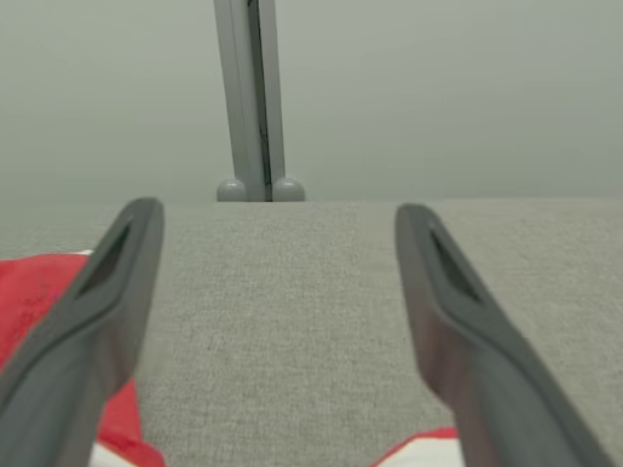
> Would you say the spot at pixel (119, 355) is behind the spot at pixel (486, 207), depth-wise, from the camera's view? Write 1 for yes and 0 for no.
0
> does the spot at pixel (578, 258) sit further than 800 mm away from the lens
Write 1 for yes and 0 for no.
0
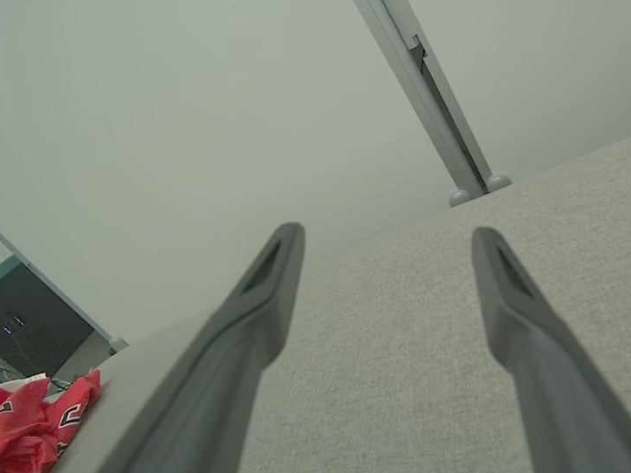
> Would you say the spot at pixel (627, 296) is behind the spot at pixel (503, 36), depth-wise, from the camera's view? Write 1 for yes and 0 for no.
0
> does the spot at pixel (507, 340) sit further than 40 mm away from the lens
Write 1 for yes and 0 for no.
1
